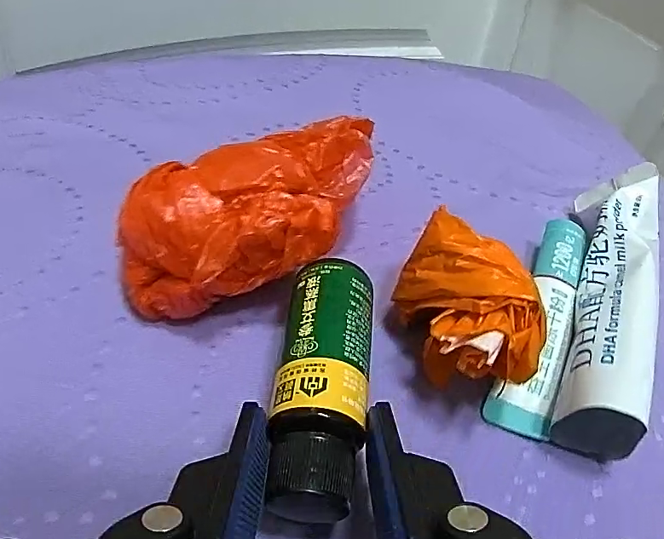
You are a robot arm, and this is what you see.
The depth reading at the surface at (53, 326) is 15cm.
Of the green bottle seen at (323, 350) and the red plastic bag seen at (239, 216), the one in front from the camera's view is the green bottle.
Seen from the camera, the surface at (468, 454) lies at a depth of 14cm.
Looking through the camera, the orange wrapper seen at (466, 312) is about 14cm away.
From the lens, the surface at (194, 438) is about 13cm away.
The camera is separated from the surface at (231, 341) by 16cm.
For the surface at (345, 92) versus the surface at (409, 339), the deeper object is the surface at (345, 92).
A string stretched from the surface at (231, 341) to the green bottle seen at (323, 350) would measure 5cm.
